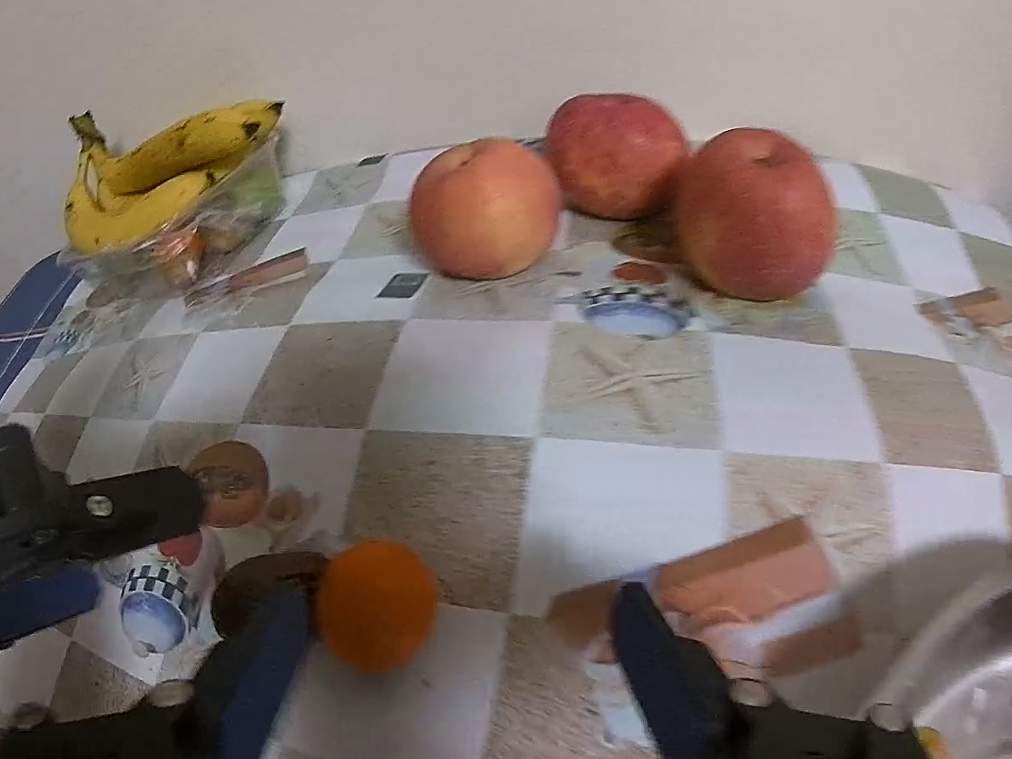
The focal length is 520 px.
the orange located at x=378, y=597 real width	1.3 inches.
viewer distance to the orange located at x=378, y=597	5.4 inches.
